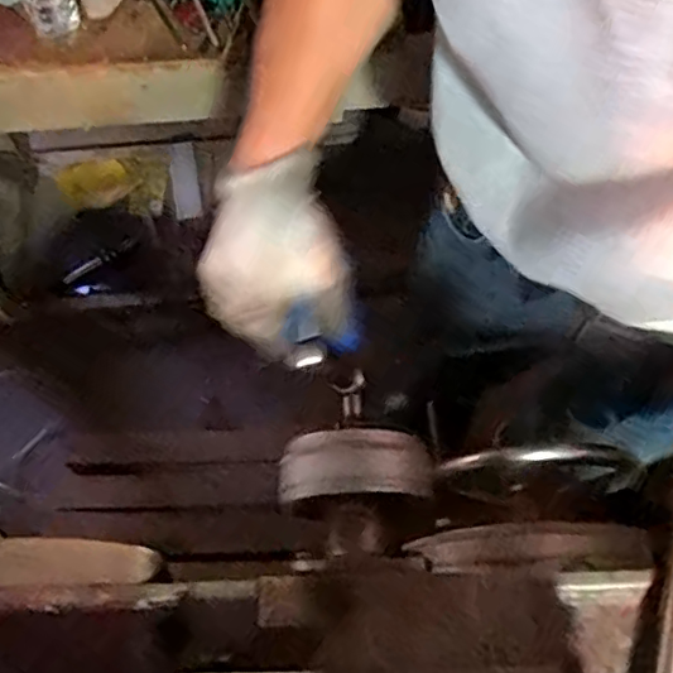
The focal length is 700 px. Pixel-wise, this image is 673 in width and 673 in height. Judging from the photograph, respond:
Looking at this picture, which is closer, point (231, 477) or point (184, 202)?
point (231, 477)

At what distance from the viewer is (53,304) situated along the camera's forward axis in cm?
149.6

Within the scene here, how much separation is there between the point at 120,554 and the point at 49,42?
74.7 centimetres

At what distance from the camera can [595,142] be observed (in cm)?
32.8

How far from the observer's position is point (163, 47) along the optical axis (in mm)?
908

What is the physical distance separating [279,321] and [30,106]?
701 mm

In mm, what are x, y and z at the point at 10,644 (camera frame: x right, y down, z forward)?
(-193, 181, 427)

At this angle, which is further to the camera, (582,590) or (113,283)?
(113,283)

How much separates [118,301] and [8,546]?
111.7 cm

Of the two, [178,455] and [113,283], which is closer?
[178,455]

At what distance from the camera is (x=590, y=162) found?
35.1 cm

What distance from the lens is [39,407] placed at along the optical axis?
144.7 centimetres

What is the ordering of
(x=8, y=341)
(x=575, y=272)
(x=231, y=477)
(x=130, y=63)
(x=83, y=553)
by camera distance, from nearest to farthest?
(x=575, y=272) < (x=83, y=553) < (x=130, y=63) < (x=231, y=477) < (x=8, y=341)

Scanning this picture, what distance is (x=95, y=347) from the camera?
141.2 cm

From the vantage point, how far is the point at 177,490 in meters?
1.261

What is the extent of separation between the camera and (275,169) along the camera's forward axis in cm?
40.4

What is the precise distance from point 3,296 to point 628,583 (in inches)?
54.97

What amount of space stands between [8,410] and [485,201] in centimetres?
124.1

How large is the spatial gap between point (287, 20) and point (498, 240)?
0.638 feet

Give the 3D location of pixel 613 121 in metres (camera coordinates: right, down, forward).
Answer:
(0.122, -0.095, 0.306)

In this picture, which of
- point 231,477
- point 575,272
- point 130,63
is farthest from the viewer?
point 231,477

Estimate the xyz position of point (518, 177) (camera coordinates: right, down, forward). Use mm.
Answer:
(118, -104, 451)

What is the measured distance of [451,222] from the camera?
24.81 inches
